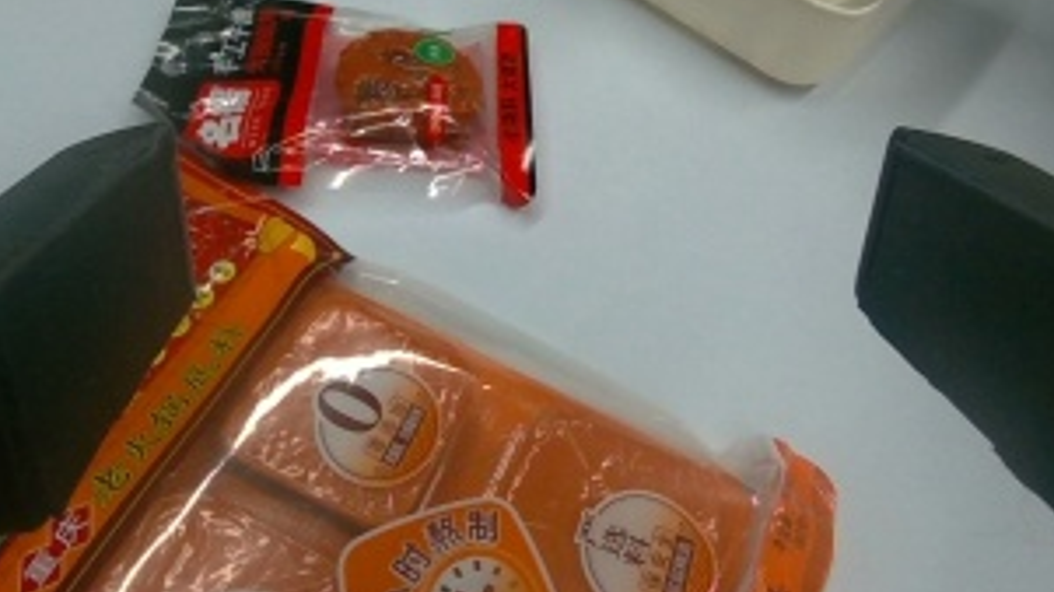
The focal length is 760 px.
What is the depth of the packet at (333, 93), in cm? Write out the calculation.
Physical span: about 15.4 cm
Opposite edges: (157, 63), (529, 128)
Span in the image = sqrt((529 - 157)^2 + (128 - 63)^2) = 378 px
Depth = focal length * physical span / span in the image = 760 * 15.4 / 378 = 31.0 cm
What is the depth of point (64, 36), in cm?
32.6
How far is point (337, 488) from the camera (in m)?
0.200
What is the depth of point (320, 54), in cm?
31.7
